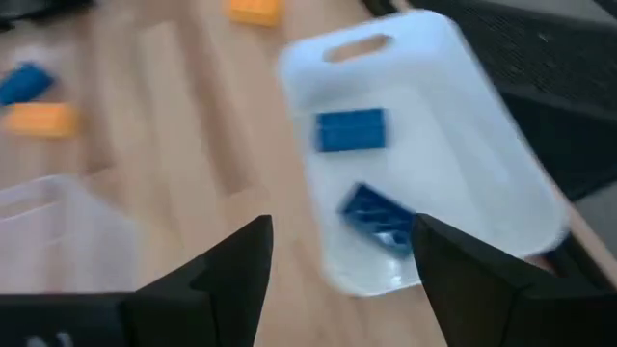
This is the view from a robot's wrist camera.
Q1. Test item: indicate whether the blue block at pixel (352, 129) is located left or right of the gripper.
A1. right

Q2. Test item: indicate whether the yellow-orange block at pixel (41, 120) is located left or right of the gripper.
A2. left

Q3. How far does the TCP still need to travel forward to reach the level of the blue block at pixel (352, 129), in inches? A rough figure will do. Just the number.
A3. 7

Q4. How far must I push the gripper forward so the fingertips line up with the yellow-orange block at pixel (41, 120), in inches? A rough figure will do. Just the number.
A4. 9

